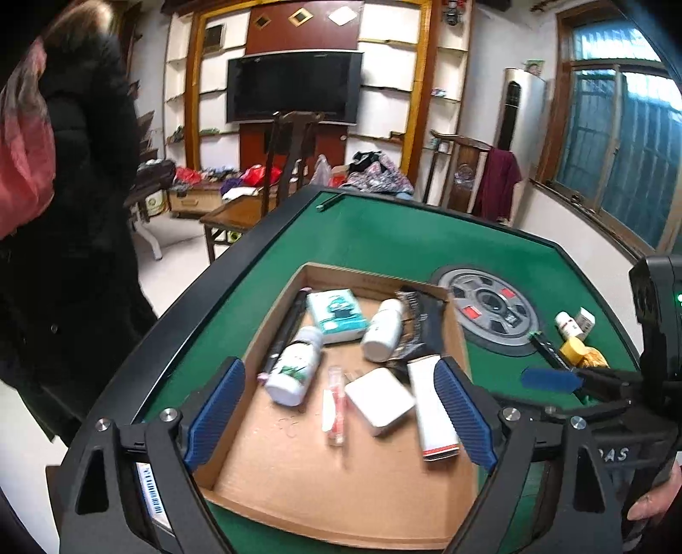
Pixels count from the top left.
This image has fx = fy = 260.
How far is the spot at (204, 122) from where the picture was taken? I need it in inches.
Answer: Around 81.8 inches.
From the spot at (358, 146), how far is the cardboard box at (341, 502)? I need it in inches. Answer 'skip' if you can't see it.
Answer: Around 95.2 inches.
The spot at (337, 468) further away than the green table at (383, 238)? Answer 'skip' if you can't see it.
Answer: No.
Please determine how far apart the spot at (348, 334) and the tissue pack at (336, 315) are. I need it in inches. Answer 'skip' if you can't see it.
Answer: Around 1.0 inches.
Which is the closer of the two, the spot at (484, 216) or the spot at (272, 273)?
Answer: The spot at (272, 273).
